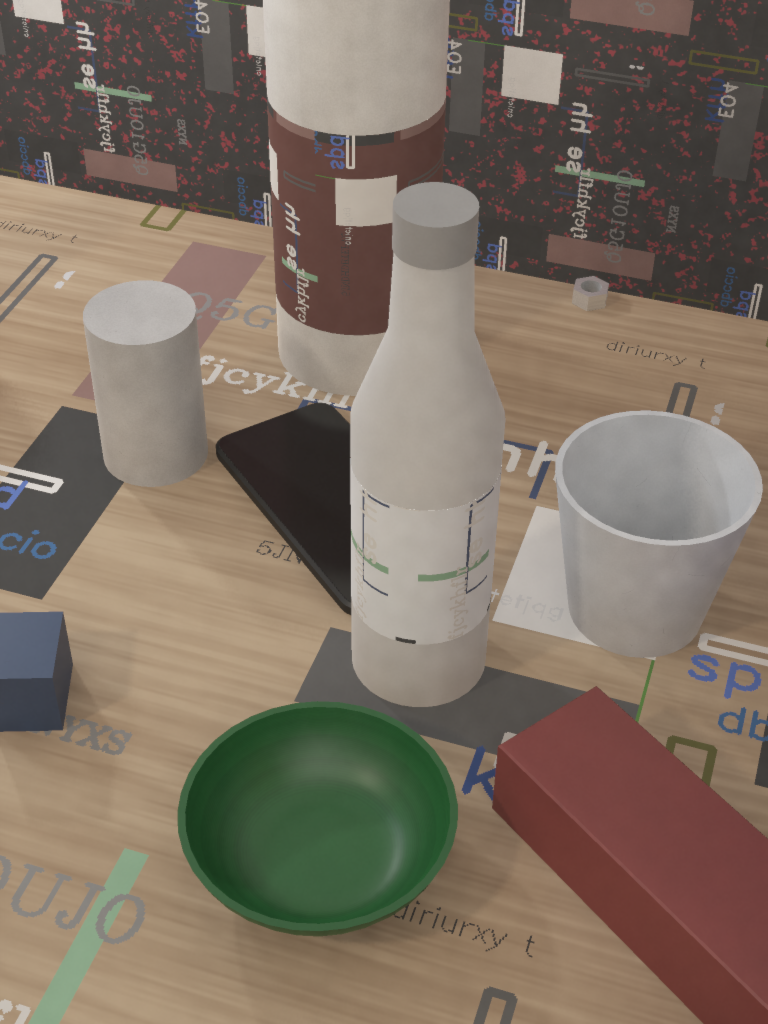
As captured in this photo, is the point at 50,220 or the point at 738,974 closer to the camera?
the point at 738,974

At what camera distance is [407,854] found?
59.5 cm

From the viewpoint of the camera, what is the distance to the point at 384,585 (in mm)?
618

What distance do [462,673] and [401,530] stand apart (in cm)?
9.2

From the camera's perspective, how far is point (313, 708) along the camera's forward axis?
62.1cm

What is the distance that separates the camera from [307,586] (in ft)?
2.35

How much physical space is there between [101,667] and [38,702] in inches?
1.77

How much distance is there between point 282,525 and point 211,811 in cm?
17.6

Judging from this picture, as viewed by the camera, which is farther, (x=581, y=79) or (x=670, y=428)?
(x=581, y=79)

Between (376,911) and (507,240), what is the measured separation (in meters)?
0.65

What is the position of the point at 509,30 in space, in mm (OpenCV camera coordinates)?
(82, -314, 995)

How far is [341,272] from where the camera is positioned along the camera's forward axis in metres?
0.77

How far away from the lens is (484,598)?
2.091ft

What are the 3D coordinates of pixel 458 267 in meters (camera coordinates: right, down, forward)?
(0.026, -0.085, 0.531)

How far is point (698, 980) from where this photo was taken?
1.776ft

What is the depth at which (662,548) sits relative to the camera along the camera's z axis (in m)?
0.62

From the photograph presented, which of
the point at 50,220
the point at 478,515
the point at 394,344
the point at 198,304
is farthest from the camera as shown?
the point at 50,220
